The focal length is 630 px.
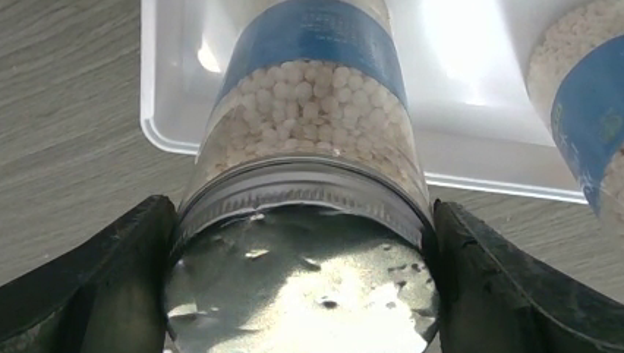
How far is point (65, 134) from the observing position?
11.37 inches

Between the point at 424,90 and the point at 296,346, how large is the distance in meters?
0.16

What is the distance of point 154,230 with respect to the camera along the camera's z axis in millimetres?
121

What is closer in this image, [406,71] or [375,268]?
[375,268]

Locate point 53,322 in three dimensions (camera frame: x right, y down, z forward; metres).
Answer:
(-0.031, 0.017, 0.076)

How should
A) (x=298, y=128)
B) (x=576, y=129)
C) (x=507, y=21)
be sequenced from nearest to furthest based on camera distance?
(x=298, y=128) < (x=576, y=129) < (x=507, y=21)

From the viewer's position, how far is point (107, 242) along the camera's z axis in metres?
0.11

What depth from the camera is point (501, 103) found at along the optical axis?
0.26 metres

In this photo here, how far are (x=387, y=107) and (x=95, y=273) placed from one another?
7.9 centimetres

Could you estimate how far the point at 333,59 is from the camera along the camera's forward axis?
156mm

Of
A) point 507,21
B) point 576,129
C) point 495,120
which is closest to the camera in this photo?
point 576,129

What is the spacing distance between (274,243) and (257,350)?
27 millimetres

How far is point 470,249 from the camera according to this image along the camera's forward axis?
0.349ft

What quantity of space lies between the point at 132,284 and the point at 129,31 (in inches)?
7.09

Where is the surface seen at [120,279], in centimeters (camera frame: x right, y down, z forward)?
(-3.0, 1.6, 10.0)

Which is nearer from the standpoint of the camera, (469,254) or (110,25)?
(469,254)

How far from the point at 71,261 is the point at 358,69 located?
84mm

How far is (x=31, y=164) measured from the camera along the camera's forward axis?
29.9 centimetres

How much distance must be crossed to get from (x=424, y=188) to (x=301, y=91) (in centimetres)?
3.5

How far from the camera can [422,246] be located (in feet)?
0.39

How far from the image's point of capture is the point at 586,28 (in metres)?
0.22

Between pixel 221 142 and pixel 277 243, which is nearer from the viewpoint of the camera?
pixel 277 243

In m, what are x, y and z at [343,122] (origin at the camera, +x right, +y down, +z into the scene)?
(0.007, -0.012, 0.135)
